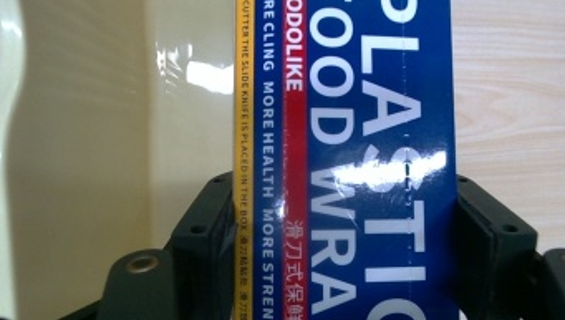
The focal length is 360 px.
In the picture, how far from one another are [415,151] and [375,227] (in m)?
0.021

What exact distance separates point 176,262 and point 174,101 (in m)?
0.231

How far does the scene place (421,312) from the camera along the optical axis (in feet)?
0.267

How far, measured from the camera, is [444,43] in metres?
0.090

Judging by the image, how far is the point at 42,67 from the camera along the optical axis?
0.153 metres

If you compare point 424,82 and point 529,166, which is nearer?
point 424,82

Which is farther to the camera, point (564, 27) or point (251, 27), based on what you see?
point (564, 27)

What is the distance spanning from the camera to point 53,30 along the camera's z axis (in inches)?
6.39

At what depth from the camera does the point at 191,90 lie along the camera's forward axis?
286 mm

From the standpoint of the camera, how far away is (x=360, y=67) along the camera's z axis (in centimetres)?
8.9

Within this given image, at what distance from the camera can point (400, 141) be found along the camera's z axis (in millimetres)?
86

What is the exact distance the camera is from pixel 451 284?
0.082 metres

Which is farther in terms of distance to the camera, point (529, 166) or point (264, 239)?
point (529, 166)

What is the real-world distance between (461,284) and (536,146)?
0.994 feet

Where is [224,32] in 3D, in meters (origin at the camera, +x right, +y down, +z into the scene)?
(-0.044, -0.099, 0.286)

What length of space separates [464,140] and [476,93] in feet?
0.135

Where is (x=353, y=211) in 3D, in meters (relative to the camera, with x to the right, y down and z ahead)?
(0.017, 0.012, 0.084)

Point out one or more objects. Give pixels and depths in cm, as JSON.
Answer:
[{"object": "blue box", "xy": [348, 141], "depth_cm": 8.6}, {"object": "cream bin", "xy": [75, 141], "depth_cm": 17.7}]
